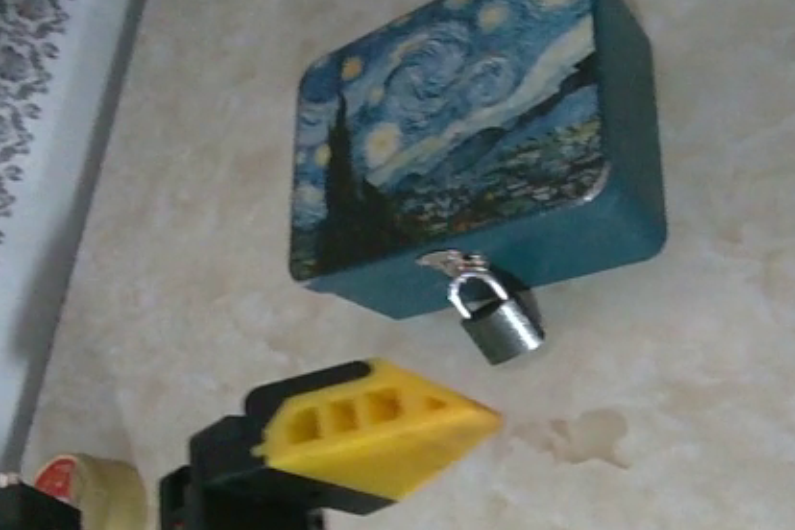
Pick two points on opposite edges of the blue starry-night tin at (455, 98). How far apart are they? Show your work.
True size ~ 13.3 cm
Edge pixels: (432, 0), (496, 265)
Apparent size = sqrt((496 - 432)**2 + (265 - 0)**2) = 273 px
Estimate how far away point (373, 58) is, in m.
0.376
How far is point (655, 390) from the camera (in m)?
0.339
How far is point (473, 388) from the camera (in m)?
0.394
